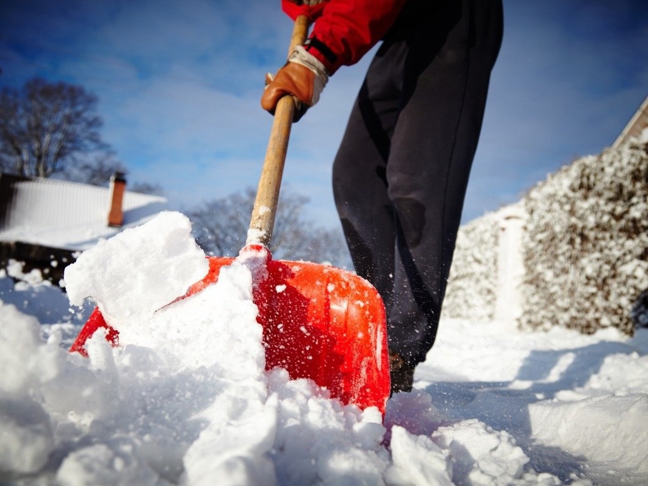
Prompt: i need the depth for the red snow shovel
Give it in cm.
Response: 74.6

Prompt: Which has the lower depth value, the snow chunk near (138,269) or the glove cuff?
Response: snow chunk

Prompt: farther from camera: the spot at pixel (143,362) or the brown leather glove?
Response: brown leather glove

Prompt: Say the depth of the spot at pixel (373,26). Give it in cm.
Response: 92.1

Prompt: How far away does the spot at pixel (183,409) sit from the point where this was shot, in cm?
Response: 52.9

